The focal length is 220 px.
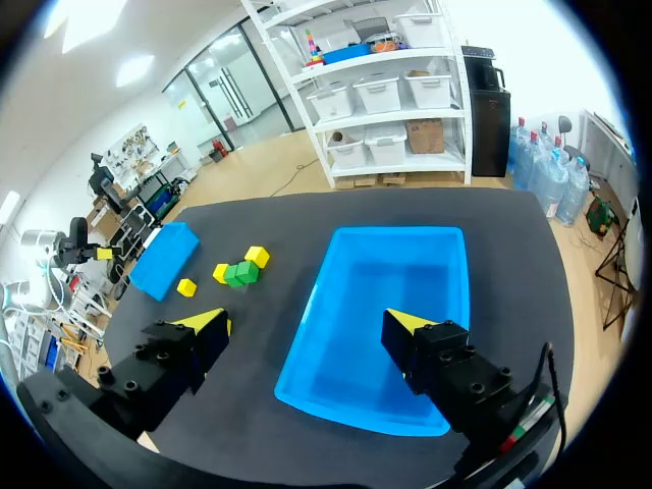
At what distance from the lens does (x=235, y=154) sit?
371.9 cm

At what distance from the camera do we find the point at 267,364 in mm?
268

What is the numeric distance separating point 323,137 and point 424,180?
33.23 inches

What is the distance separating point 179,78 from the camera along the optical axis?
265.1cm

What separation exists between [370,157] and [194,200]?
8.961 ft

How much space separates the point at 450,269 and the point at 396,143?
127.6 centimetres

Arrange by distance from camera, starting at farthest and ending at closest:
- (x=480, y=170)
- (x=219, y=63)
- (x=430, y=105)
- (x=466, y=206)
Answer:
(x=219, y=63)
(x=480, y=170)
(x=430, y=105)
(x=466, y=206)

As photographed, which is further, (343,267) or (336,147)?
(336,147)

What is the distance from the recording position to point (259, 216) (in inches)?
21.00

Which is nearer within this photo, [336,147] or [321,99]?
[321,99]

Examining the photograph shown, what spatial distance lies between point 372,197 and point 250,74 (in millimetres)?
3499

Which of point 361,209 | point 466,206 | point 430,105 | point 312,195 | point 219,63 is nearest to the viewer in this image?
point 466,206

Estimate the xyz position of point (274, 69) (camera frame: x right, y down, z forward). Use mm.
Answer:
(-569, -2499, 2455)

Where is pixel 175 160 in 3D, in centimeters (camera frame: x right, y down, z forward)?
(-275.0, -154.8, 349.4)

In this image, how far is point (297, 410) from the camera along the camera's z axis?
209 millimetres

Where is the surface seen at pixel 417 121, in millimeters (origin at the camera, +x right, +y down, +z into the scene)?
(717, -797, 1202)

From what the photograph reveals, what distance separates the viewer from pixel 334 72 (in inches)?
54.72

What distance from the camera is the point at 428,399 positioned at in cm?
16.3

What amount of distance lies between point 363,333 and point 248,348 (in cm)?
17.9

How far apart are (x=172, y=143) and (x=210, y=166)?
988mm

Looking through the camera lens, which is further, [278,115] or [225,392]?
[278,115]

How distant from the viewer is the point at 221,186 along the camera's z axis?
282.8cm

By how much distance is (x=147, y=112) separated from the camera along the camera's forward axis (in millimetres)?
2671
